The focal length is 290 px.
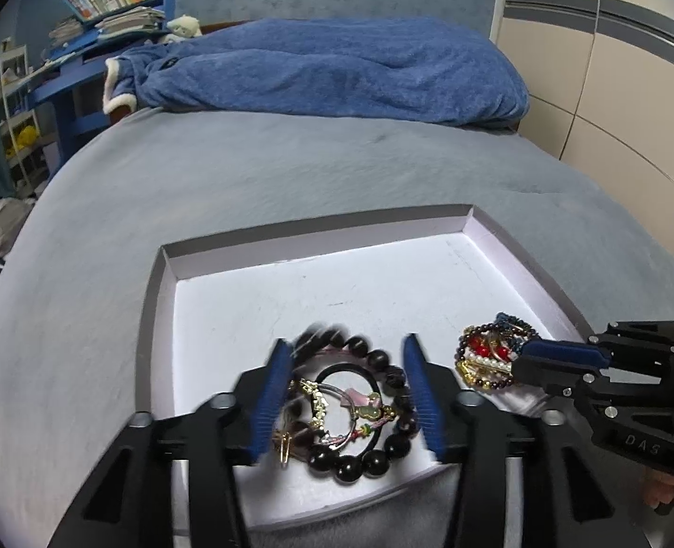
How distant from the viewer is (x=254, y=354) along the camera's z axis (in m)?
0.175

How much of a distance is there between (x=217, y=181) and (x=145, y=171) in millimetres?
156

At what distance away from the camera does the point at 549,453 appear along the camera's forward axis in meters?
0.047

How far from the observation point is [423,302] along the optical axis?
218 millimetres

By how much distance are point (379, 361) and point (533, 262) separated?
170mm

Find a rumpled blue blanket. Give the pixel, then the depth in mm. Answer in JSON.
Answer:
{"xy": [347, 68], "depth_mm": 698}

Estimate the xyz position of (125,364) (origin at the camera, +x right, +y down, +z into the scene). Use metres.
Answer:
(-0.147, 0.062, 0.155)

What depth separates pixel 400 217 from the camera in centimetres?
25.3

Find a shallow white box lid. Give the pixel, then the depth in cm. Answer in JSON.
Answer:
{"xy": [395, 286], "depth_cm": 22.8}

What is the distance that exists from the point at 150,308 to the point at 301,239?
0.127m

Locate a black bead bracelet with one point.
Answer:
(376, 461)

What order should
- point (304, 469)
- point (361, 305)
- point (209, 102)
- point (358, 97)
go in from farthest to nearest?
point (358, 97), point (209, 102), point (361, 305), point (304, 469)

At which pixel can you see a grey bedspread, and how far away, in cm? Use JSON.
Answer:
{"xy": [253, 187], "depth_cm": 33.9}

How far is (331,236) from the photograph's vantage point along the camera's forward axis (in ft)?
0.787

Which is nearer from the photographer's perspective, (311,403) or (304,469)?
(304,469)

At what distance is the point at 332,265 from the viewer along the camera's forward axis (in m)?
0.240

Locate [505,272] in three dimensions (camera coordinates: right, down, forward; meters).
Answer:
(0.160, -0.001, 0.245)

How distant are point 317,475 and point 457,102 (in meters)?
0.951

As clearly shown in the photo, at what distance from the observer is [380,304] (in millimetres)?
213

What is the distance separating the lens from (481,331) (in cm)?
18.6

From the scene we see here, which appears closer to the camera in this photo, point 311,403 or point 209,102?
point 311,403
